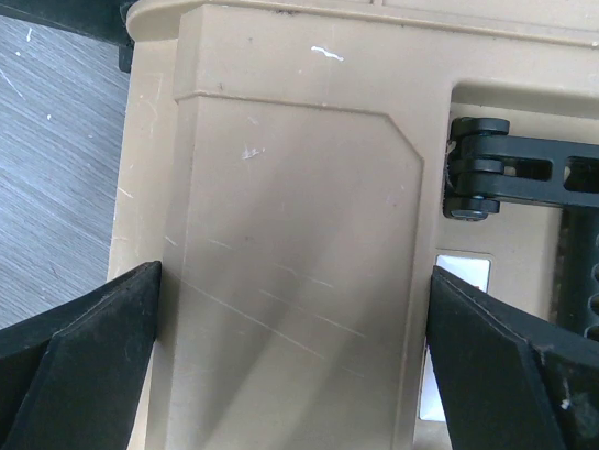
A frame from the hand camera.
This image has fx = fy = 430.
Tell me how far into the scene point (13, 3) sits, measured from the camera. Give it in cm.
16.2 cm or so.
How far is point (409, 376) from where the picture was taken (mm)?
129 mm or so.
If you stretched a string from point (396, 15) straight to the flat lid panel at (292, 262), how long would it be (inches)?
Approximately 3.1 in.
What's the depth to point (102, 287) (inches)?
Maybe 4.6 in.
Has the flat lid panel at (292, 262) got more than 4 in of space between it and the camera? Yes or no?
Yes.
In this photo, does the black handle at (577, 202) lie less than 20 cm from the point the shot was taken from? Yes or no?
Yes.
